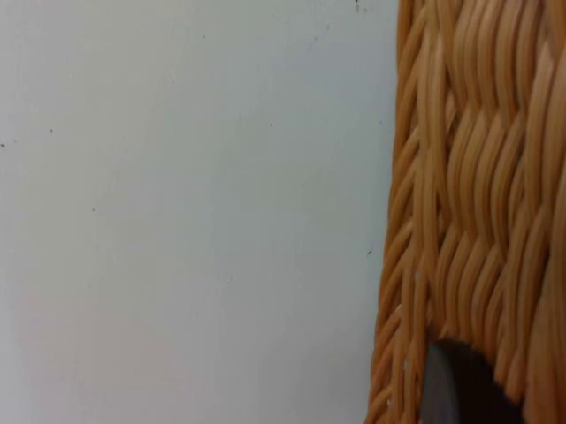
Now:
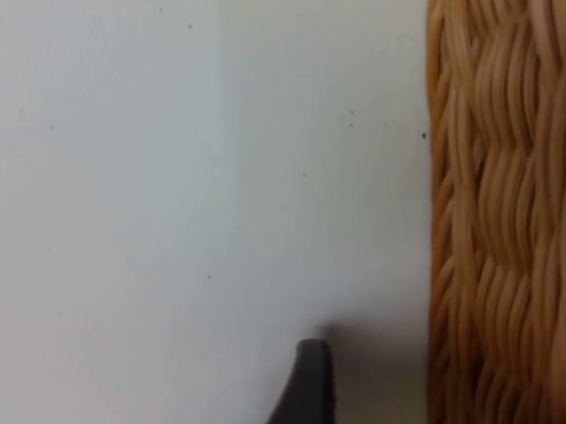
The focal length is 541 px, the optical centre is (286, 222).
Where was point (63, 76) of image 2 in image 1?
out of view
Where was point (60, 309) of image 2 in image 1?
out of view
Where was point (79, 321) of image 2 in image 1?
out of view
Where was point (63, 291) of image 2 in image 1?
out of view
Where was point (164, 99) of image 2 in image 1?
out of view
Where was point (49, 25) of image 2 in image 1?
out of view
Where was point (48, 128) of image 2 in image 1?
out of view
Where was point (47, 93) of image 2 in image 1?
out of view
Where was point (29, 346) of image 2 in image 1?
out of view
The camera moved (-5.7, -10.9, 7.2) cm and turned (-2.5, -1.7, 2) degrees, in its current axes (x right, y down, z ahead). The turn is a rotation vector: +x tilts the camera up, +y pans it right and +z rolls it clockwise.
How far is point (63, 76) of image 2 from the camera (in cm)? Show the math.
In image 1: out of view, so can't triangulate
Depth by eye: about 11.1 cm
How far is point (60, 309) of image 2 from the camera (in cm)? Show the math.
In image 1: out of view, so can't triangulate
Depth by eye: about 11.8 cm
